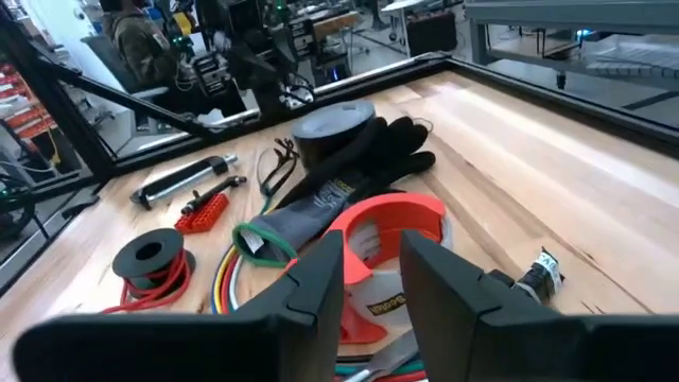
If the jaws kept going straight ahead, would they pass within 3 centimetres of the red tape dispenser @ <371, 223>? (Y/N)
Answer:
N.
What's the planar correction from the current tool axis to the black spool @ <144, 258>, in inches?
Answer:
The gripper should go 8 inches left and 5 inches down.
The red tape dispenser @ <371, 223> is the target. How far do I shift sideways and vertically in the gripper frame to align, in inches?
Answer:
Right: 1 inch, then down: 3 inches.
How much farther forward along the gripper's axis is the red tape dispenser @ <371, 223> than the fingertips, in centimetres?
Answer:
15 centimetres.
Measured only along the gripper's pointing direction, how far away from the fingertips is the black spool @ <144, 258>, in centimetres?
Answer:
20 centimetres.
